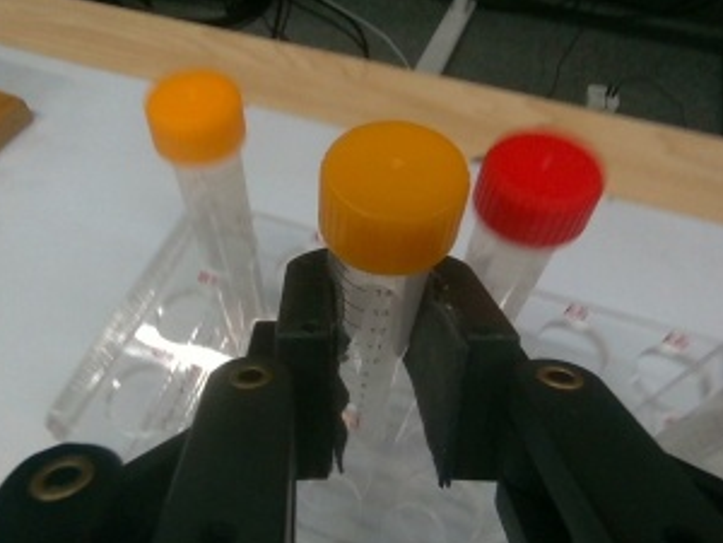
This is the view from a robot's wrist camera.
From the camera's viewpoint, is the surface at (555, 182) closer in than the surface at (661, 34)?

Yes.

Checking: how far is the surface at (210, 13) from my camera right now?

About 144.9 centimetres.

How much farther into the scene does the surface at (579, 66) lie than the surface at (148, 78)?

About 108.7 centimetres.

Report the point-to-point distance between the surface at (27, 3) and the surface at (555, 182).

About 46.4 centimetres.

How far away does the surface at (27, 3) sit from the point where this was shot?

About 39.0 centimetres.

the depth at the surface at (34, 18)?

About 37.8 centimetres.

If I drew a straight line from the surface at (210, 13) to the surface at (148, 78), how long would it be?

About 129.4 centimetres.

